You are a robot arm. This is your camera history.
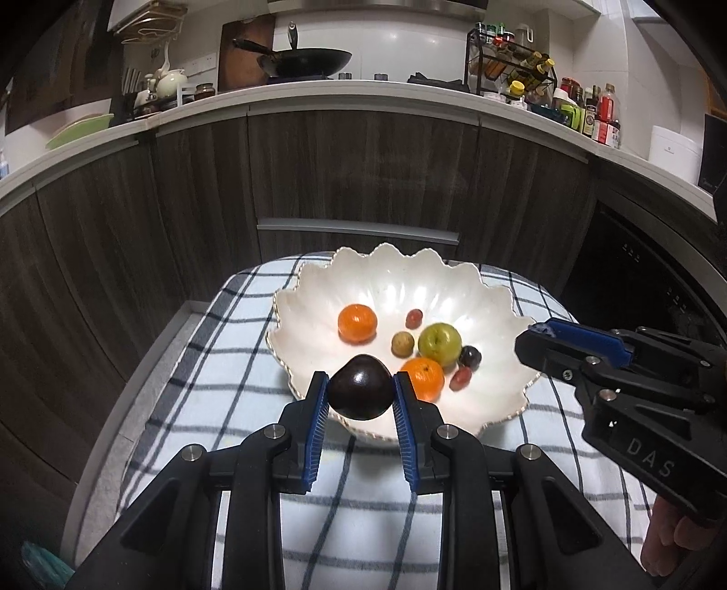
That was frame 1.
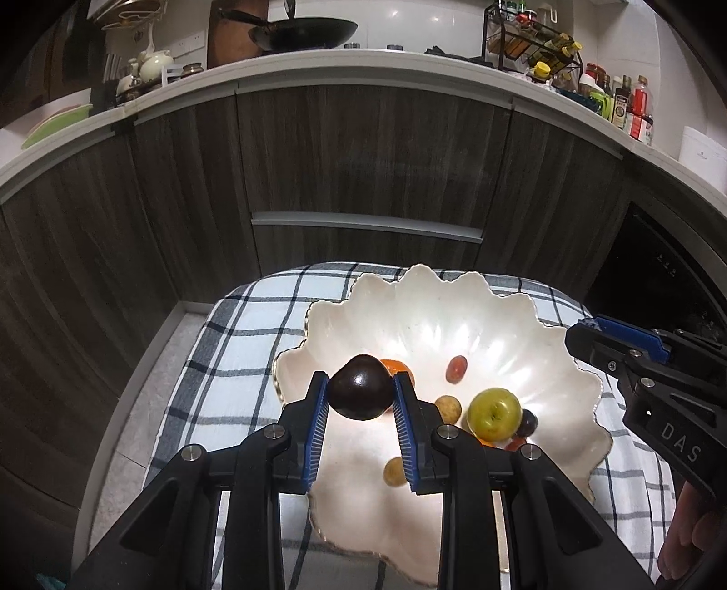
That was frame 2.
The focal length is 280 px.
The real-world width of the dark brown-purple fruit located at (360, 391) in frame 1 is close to 27 mm.
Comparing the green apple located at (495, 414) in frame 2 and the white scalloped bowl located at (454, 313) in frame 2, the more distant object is the white scalloped bowl.
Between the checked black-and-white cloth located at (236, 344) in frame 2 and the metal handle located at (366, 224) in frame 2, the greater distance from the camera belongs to the metal handle.
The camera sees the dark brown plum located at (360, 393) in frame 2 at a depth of 105 mm.
